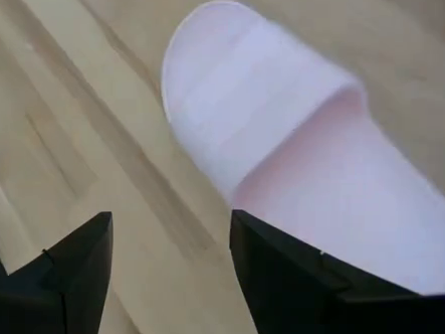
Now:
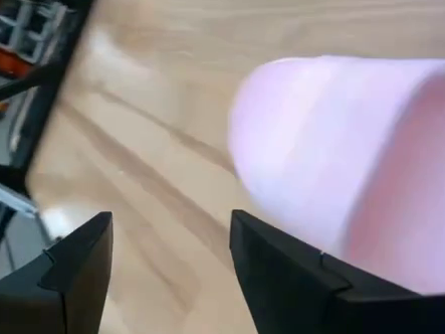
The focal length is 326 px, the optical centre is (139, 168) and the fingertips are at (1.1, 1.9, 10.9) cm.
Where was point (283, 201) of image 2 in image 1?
[206, 142]
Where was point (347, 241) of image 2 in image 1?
[250, 187]
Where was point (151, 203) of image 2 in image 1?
[57, 90]
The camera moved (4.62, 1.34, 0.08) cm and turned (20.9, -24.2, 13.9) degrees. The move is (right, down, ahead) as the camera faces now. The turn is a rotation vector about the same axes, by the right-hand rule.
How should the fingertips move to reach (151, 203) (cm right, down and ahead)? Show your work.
Same point in image 1: (57, 90)
Lens distortion: small
With the camera's turn undone = (57, 90) rotated by (-20.9, 24.2, -13.9) degrees = (196, 216)
Shift in x = 196 - 151 = 45 px
Pixels from centre = 196 - 139 = 57 px
Depth = (focal length · move right - pixels from centre · move ahead) / shift = (326 · 4.62 - 57 · 0.08) / 45 = (1506.12 - 4.56) / 45 = 1501.56 / 45 = 33.4 cm
Right of the camera = (x - centre x) · depth / focal length = (151 - 139) · 33.4 / 326 = 1.2 cm
Down from the camera = (y - centre y) · depth / focal length = (203 - 168) · 33.4 / 326 = 3.6 cm
From the fingertips = (right, down, depth) - fingertips = (1.2, 3.6, 33.4) - (1.1, 1.9, 10.9) = (0.1, 1.7, 22.5) cm
Would closing now pinch that exact spot? no
